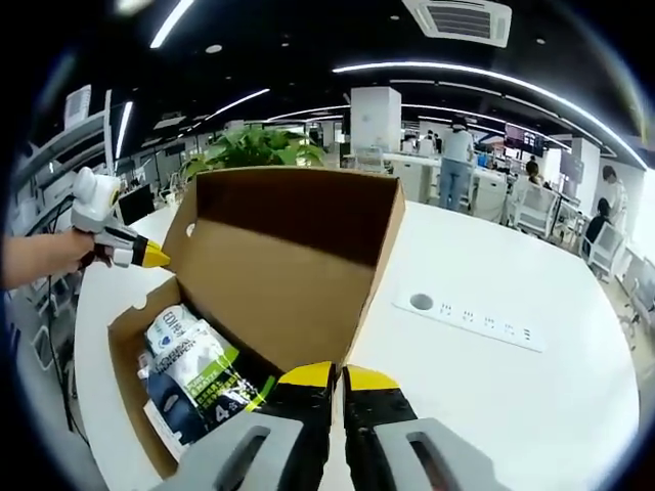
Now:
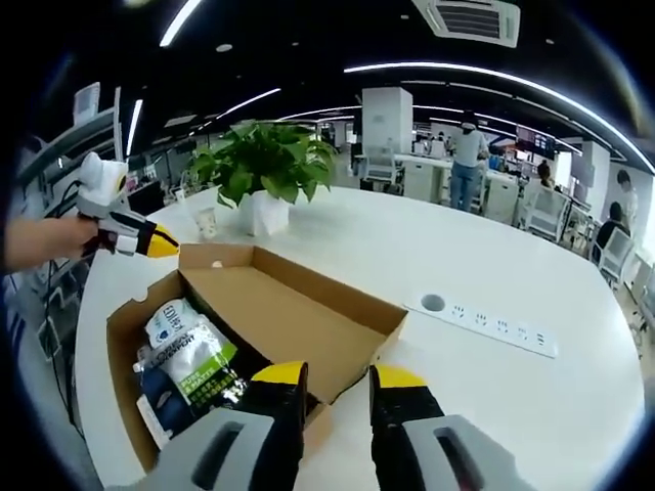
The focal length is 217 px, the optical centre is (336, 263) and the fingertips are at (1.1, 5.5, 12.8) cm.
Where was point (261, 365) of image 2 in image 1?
[263, 366]
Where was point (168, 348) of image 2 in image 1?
[171, 353]
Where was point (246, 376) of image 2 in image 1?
[249, 377]
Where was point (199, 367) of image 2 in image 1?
[202, 370]
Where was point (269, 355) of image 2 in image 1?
[270, 356]
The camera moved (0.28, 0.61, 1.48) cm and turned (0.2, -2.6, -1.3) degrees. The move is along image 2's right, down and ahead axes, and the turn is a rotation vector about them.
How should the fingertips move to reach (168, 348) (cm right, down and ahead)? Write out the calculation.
Same point in image 1: (171, 353)
Lens distortion: large, but it has little effect on this depth
With the camera's turn undone = (171, 353) rotated by (-0.2, 2.6, 1.3) degrees = (184, 347)
Shift in x = 184 − 168 = 16 px
Pixels from centre = 184 − 336 = -152 px
Depth = (focal length × move right − pixels from centre × move ahead) ÷ shift = (217 × 0.28 − (-152) × 1.48) ÷ 16 = (60.76 − (-224.96)) ÷ 16 = 285.72 ÷ 16 = 17.9 cm
Right of the camera ≈ -19.4 cm
Down from the camera ≈ 9.8 cm
From the fingertips = (right, down, depth) − fingertips = (-19.4, 9.8, 17.9) − (1.1, 5.5, 12.8) = (-20.5, 4.3, 5.1) cm
Between the fingers? no
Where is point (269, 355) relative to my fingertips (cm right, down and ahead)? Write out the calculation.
Same point in image 1: (270, 356)
Lens distortion: small
With the camera's turn undone = (270, 356) rotated by (-0.2, 2.6, 1.3) degrees = (278, 354)
Shift in x = 278 − 269 = 9 px, too small to triangulate
Depth ≈ 16.1 cm
Right of the camera ≈ -5.5 cm
Down from the camera ≈ 7.6 cm
From the fingertips = (right, down, depth) − fingertips = (-5.5, 7.6, 16.1) − (1.1, 5.5, 12.8) = (-6.6, 2.1, 3.3) cm
Between the fingers? no
